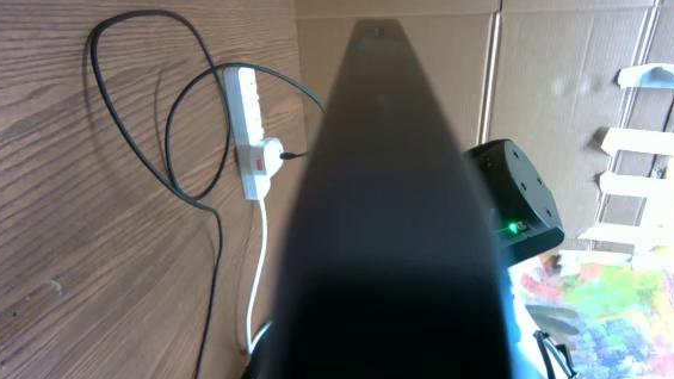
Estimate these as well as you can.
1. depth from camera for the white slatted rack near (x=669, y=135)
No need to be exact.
about 84 centimeters
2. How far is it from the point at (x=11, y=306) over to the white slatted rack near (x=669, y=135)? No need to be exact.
about 114 centimeters
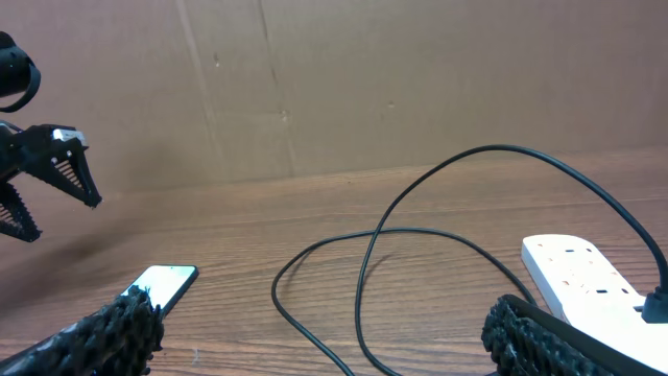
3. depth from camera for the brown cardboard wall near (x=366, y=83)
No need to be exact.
about 57 centimeters
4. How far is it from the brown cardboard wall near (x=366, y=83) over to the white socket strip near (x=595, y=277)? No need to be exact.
about 41 centimeters
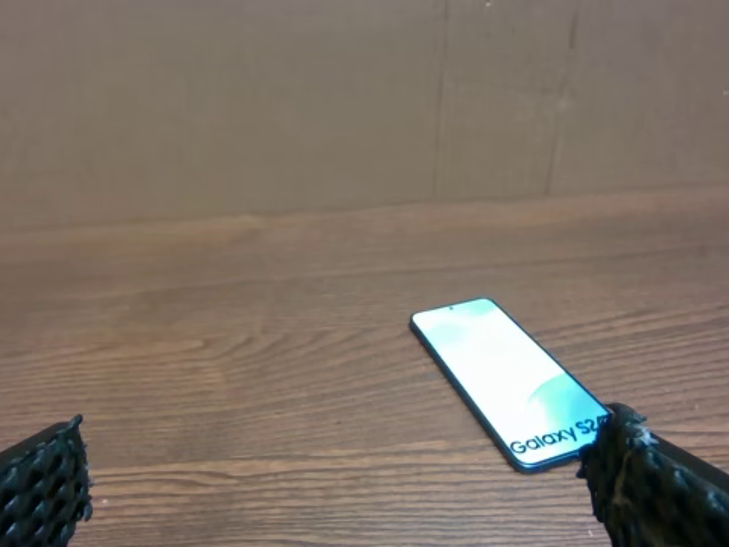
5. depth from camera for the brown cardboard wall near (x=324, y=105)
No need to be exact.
about 56 centimeters
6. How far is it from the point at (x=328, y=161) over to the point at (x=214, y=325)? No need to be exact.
about 27 centimeters
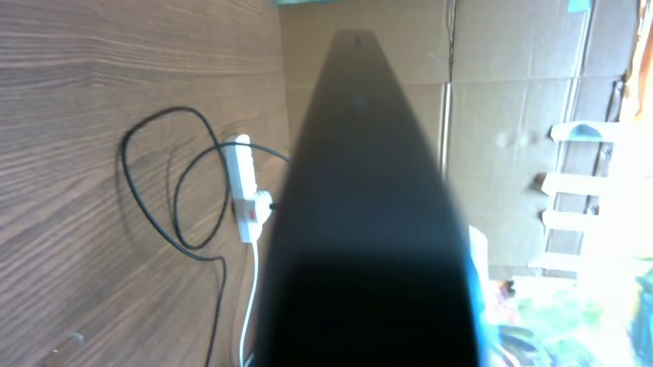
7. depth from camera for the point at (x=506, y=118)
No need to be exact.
about 86 centimeters
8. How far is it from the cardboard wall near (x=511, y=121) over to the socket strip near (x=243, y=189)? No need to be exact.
about 70 centimeters
